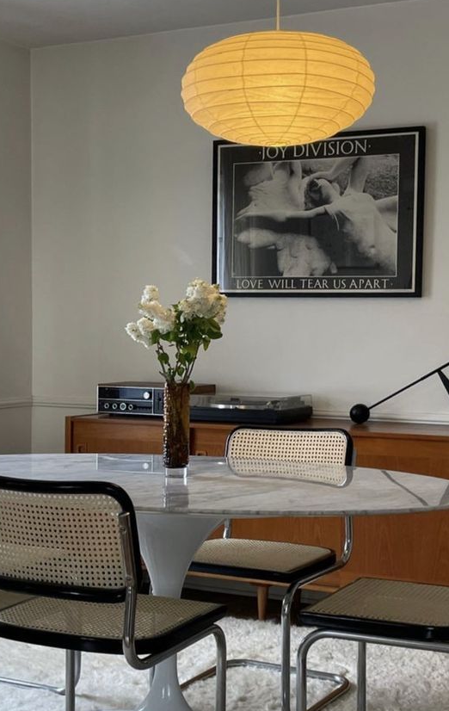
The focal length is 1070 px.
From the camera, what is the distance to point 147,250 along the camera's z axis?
5044 millimetres

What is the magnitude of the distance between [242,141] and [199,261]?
1847mm

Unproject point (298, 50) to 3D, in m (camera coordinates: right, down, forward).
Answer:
(0.19, -0.78, 2.77)

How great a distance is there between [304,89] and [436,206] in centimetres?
174

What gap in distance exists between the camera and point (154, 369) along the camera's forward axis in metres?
5.04

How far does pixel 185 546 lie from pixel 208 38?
2.76 m

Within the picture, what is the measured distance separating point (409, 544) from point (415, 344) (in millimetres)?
901

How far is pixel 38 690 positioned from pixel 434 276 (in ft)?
7.49

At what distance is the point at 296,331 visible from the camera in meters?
4.72

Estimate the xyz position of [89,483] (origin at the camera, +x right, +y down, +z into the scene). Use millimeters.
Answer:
(-278, 262, 2181)

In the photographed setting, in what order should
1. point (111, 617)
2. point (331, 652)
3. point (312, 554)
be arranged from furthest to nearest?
point (331, 652) > point (312, 554) > point (111, 617)

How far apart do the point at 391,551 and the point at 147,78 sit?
246 centimetres

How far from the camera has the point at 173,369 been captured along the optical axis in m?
3.01

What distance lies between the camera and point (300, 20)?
4.67m

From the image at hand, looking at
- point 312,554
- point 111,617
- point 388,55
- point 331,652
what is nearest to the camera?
point 111,617

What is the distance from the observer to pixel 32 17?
186 inches

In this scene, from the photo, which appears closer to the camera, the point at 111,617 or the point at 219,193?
the point at 111,617

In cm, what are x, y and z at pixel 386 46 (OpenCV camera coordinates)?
(67, -128, 449)

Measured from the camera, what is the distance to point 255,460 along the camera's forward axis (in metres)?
3.37

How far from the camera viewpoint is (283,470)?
303cm

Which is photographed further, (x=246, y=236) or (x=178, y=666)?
(x=246, y=236)

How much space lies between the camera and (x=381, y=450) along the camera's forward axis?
407 cm

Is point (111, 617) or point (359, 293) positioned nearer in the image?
point (111, 617)
